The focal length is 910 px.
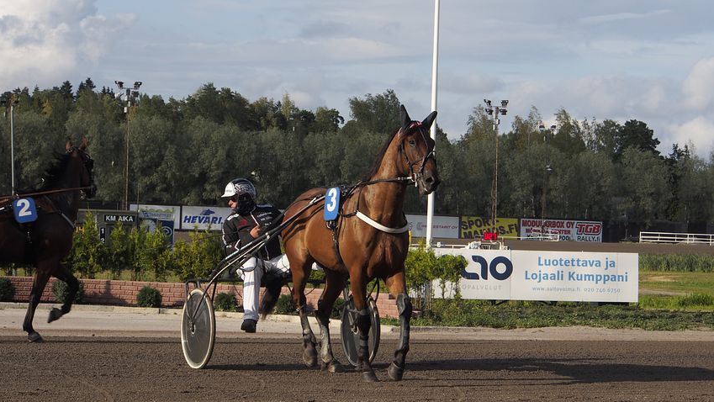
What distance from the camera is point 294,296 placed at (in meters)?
9.34

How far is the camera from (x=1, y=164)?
5947 centimetres

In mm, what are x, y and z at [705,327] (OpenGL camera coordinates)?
(6116, -2223, -16031)

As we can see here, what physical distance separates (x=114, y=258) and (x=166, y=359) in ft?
32.0

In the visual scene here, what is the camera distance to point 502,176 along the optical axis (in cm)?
7494

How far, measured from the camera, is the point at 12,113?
50687 mm

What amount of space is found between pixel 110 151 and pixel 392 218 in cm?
5760

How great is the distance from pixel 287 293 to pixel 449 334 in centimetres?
399

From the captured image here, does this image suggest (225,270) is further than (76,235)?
No

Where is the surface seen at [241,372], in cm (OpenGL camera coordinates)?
(-109, -163, -865)

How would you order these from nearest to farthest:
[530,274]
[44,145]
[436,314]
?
[436,314]
[530,274]
[44,145]

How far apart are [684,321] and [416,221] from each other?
3691 centimetres

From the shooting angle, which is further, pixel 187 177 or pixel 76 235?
pixel 187 177

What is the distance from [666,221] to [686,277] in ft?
148

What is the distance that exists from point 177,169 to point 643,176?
1606 inches

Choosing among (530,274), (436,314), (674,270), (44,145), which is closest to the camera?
(436,314)

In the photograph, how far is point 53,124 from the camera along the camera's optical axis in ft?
224

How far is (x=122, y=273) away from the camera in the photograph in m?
20.0

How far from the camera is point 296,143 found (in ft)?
220

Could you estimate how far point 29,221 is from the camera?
34.5 feet

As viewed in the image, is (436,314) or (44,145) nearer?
(436,314)

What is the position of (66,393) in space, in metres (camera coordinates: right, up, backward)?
(-2.35, -1.55, -7.36)

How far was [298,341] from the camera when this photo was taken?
39.2ft
